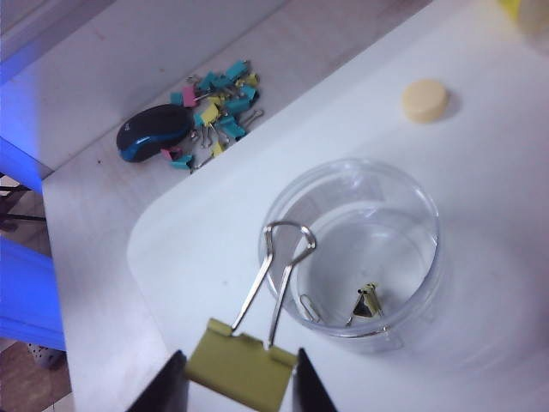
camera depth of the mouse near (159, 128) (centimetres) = 46.5
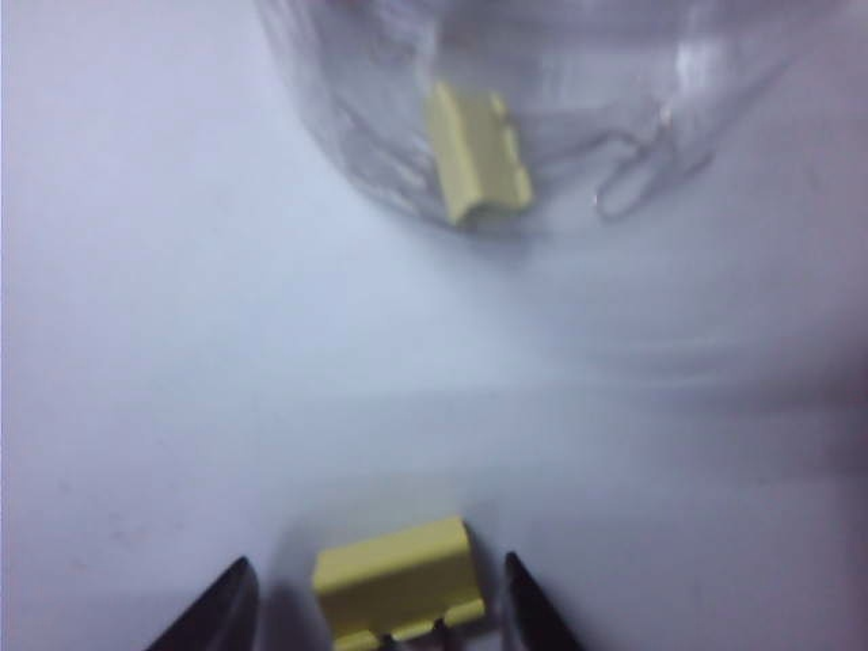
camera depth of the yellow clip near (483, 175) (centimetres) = 11.6
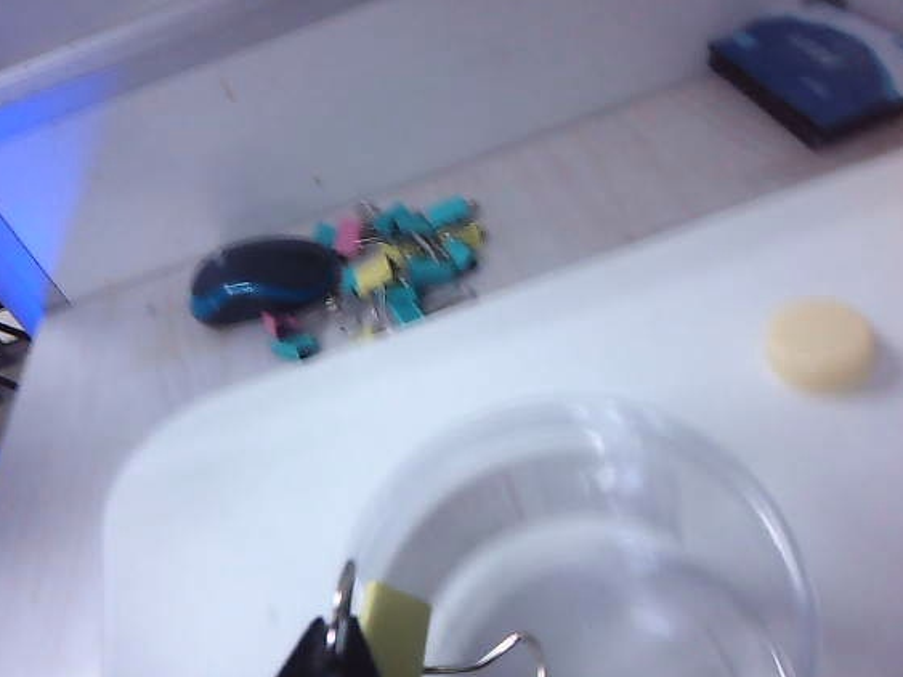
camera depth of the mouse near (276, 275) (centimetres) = 45.1
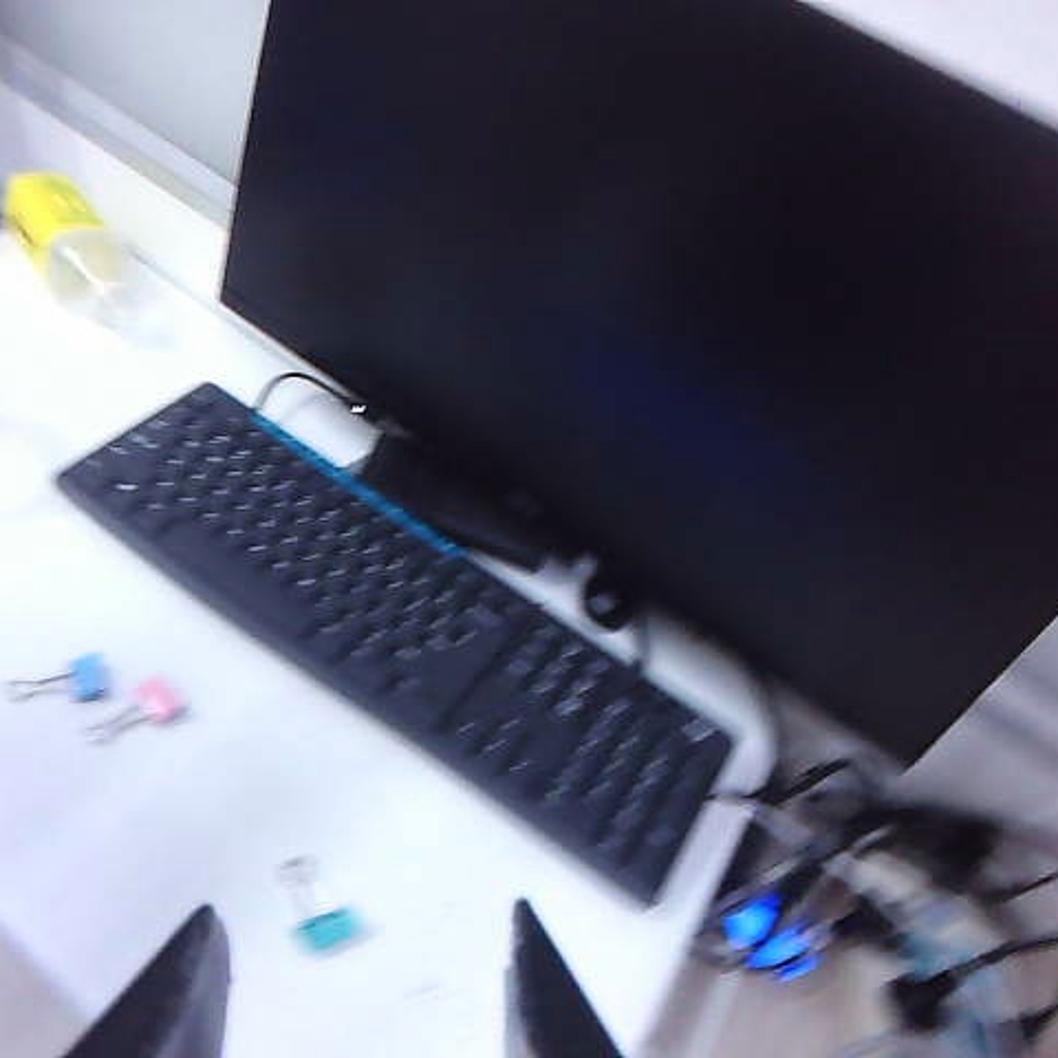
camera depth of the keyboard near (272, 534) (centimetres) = 63.9
